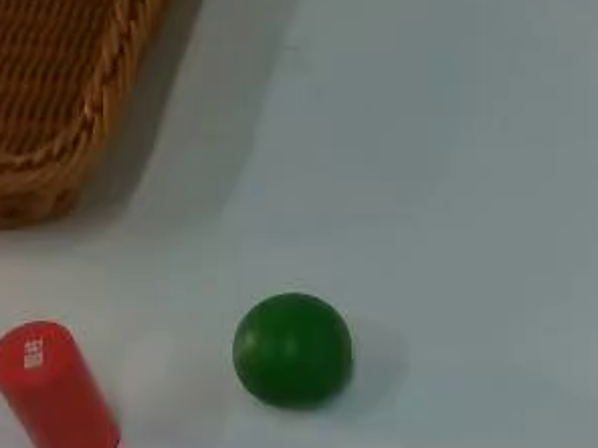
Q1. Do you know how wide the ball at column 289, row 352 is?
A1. 1.7 inches

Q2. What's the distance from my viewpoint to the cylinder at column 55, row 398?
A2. 16.4 inches

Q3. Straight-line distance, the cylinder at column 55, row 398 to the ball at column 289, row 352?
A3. 3.2 inches

